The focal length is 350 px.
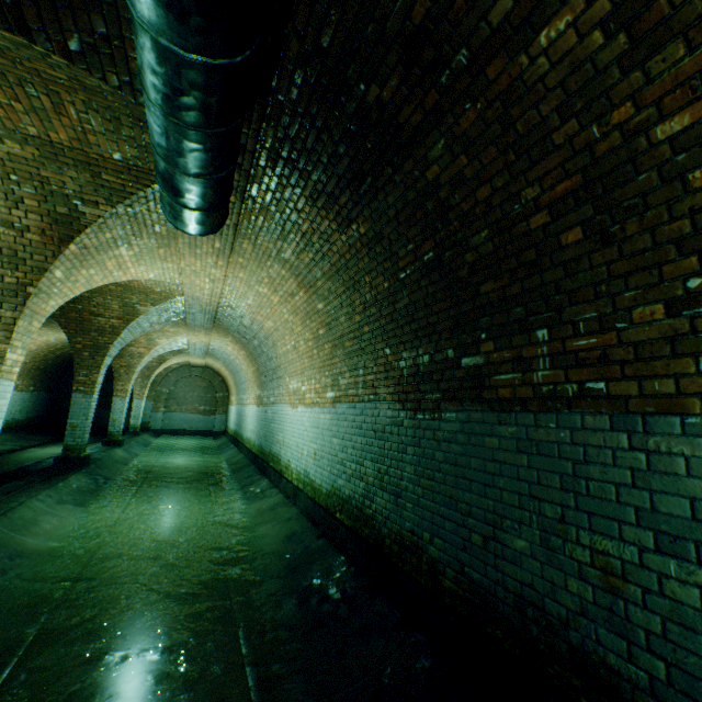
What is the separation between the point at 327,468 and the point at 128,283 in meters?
6.36

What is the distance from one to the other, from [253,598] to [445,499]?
251 cm

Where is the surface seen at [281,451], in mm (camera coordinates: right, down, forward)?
(-1730, 2493, 8719)

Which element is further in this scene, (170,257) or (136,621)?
(170,257)

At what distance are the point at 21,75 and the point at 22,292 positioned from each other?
114 inches

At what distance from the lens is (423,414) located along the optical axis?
3.49 meters

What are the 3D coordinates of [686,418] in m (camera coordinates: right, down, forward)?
(1.56, 0.31, 1.63)

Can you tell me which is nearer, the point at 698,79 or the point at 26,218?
the point at 698,79

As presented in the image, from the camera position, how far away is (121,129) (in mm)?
3533

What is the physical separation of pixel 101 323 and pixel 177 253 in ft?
14.4

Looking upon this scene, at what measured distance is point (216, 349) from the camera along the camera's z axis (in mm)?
16000

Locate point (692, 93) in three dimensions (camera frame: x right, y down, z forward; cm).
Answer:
(150, -113, 154)

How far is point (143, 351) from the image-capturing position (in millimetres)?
13695

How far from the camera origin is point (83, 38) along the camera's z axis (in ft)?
8.27

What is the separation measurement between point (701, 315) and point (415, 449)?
2.47 meters

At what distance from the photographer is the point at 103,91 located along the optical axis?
3035 mm

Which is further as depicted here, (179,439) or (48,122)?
(179,439)

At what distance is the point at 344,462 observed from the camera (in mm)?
5117

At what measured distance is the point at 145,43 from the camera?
1767 mm

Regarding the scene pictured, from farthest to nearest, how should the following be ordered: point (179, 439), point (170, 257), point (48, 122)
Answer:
point (179, 439)
point (170, 257)
point (48, 122)

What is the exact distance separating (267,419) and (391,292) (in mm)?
8047

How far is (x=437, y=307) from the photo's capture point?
333 centimetres

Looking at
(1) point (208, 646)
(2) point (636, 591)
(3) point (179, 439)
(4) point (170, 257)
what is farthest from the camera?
(3) point (179, 439)
